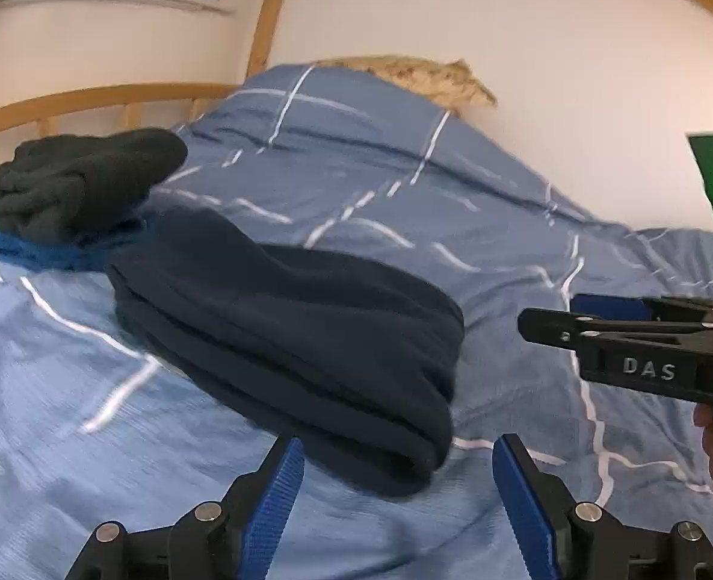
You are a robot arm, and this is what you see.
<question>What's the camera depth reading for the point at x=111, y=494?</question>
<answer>The point at x=111, y=494 sits about 128 mm away.</answer>
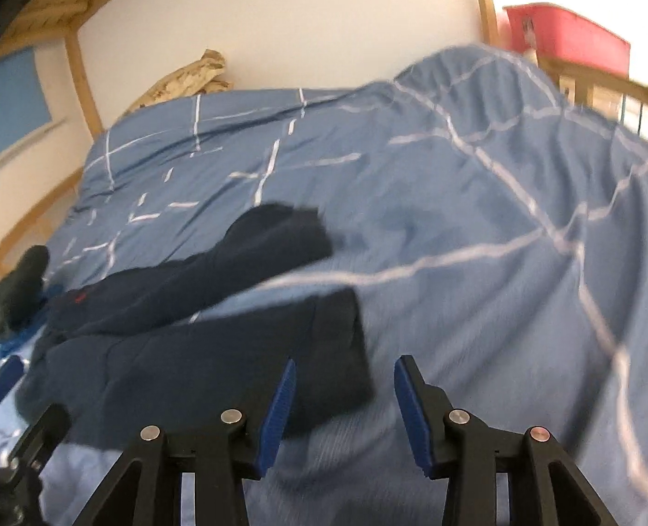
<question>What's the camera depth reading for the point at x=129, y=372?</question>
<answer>The point at x=129, y=372 sits about 158 mm away.</answer>
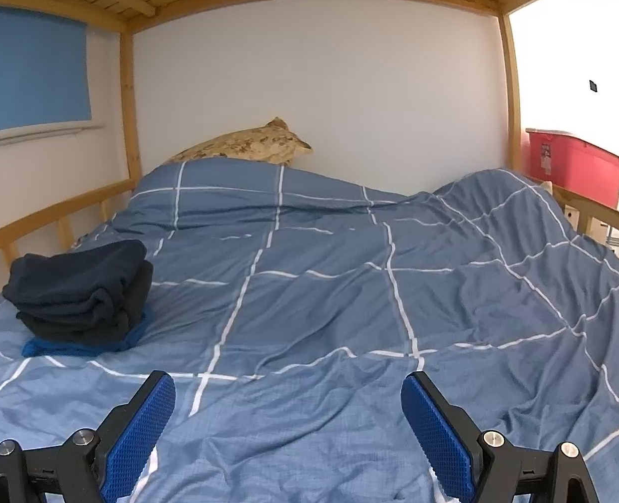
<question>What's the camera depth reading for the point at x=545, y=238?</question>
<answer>The point at x=545, y=238 sits about 715 mm away.</answer>
